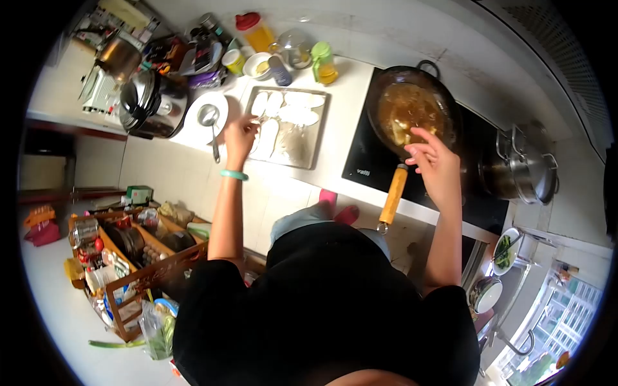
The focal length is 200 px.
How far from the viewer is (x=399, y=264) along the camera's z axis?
4.844ft

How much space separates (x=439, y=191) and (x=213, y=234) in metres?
0.432

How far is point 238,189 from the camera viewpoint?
0.395 metres

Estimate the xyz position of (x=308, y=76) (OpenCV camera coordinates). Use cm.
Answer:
(-3.5, -43.8, 64.9)

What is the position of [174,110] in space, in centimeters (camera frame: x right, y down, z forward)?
(-63.7, -36.7, 65.0)

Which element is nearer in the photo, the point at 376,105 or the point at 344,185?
the point at 376,105

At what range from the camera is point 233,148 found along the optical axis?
1.265 ft

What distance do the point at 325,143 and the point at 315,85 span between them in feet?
0.753

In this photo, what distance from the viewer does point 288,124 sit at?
2.162 feet

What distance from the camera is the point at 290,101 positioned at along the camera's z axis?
652 mm

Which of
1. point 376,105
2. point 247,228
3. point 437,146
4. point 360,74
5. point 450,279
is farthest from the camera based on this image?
point 247,228

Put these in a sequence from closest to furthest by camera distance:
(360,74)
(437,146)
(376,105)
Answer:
(437,146) < (376,105) < (360,74)

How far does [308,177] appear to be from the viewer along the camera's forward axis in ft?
2.158

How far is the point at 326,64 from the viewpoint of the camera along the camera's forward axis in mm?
563

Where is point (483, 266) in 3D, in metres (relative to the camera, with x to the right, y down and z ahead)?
(0.730, 0.328, 0.592)

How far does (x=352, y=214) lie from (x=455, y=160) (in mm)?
1106

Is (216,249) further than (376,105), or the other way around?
(376,105)

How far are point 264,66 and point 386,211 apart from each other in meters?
0.663

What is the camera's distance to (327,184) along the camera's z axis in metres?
0.643

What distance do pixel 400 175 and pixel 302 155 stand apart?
334mm

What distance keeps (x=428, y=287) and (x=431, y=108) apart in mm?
532

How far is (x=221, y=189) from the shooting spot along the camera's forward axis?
1.254 feet
